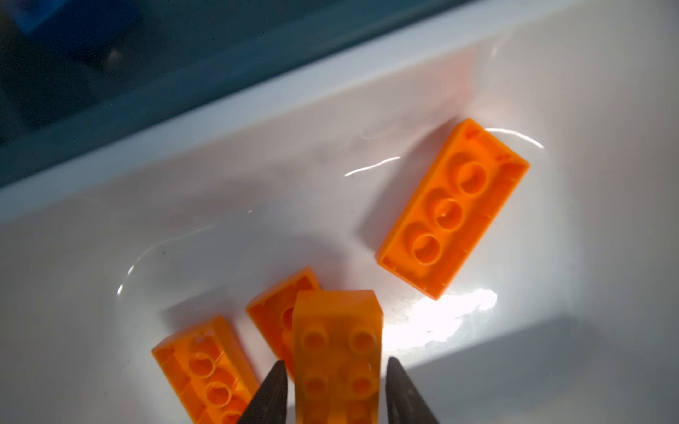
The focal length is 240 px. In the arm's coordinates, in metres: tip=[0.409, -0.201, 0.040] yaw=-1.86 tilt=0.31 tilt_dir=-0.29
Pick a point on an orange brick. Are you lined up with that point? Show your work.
Orange brick: at (475, 174)
Spot straight below the gripper: (332, 368)
Offset right in the image ≈ 0.058 m
Offset up in the image ≈ 0.071 m
Image right, in the arm's axes = (cos(yaw), sin(yaw)) = (cos(-1.86), sin(-1.86)) = (-0.285, -0.958)
Image up, in the arm's axes = (-sin(yaw), cos(yaw)) = (0.958, -0.285)
Move = offset right * image right + offset up * image up = 0.058 * (-0.285, -0.958) + 0.071 * (0.958, -0.285) = (0.051, -0.076) m
Target = tip + move = (0.409, -0.201) + (0.051, -0.076) = (0.460, -0.277) m
Length of the move = sqrt(0.051^2 + (-0.076)^2) = 0.092 m
Lined up (within 0.02 m)? 0.092 >= 0.02, so no
